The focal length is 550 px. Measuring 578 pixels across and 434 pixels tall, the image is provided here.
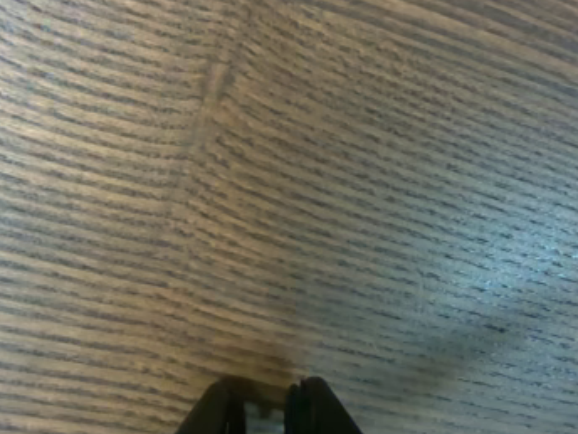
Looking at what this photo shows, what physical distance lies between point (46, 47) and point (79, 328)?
0.04m

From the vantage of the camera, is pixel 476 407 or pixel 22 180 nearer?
pixel 22 180

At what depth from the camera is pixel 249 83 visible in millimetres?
86

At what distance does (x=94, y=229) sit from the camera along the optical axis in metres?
0.09

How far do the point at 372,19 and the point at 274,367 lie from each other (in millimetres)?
62

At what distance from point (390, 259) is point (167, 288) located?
0.04 m

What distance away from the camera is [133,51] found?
0.08 m

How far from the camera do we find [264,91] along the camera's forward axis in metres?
0.09

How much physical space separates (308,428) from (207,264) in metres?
0.03

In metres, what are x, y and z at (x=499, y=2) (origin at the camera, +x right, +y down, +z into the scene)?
(0.036, -0.036, 0.093)

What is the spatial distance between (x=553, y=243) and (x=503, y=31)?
0.04 metres

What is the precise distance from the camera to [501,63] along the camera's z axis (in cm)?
9.5

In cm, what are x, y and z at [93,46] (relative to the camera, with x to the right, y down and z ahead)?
(-2.9, -2.5, 7.9)

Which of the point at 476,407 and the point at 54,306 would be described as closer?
the point at 54,306

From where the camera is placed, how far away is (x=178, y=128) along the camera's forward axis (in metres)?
0.09

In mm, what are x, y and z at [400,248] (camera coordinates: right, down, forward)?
(20, 6, 99)

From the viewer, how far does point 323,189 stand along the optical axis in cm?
9.3

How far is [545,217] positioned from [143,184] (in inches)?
2.92

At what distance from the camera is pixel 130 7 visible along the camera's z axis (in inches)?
3.12

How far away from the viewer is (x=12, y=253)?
8.3cm

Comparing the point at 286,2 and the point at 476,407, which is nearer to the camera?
the point at 286,2
